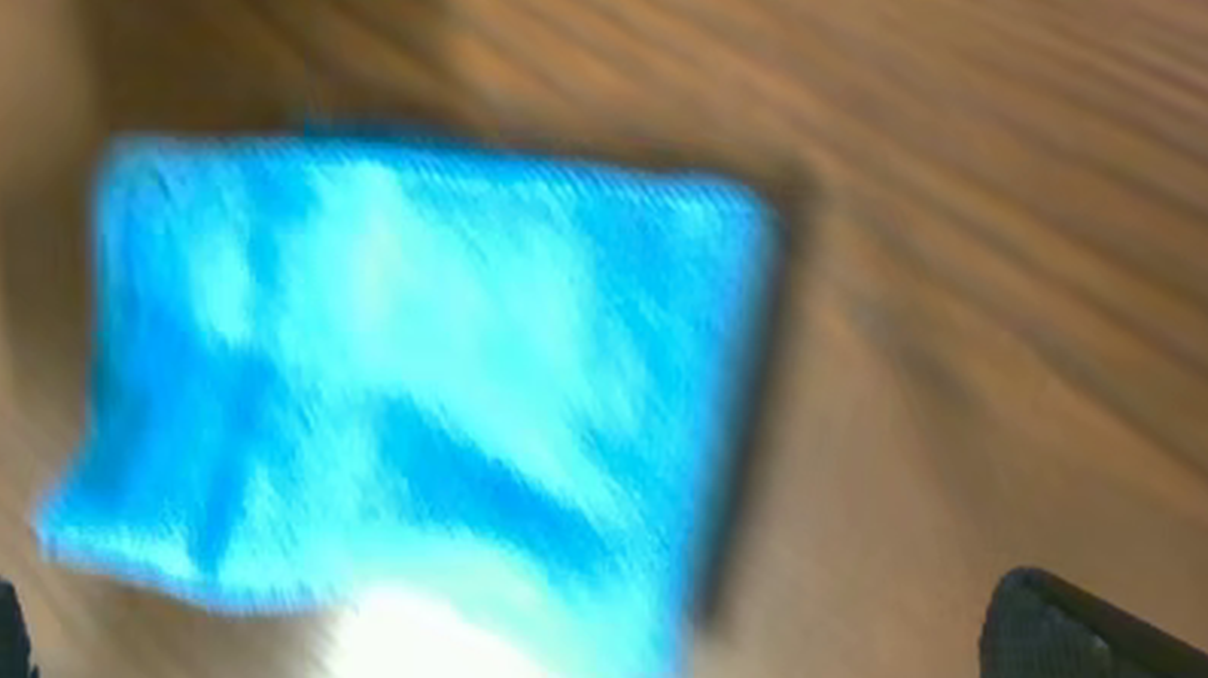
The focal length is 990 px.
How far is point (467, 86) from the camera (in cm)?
27.7
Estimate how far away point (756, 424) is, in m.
0.239
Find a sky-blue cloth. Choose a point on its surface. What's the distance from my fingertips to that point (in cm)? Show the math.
Where the fingertips would meet: pixel (488, 653), depth ≈ 9.5 cm
Sky-blue cloth: pixel (427, 339), depth ≈ 22.8 cm
Ahead = object depth − fingertip depth = 22.8 − 9.5 = 13.3 cm
Right of the fingertips ≈ -1.4 cm
Down from the fingertips ≈ -2.4 cm
Straight-line distance = √(ahead² + right² + down²) = √(13.3² + (-1.4)² + (-2.4)²) = 13.6 cm
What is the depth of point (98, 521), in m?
0.228
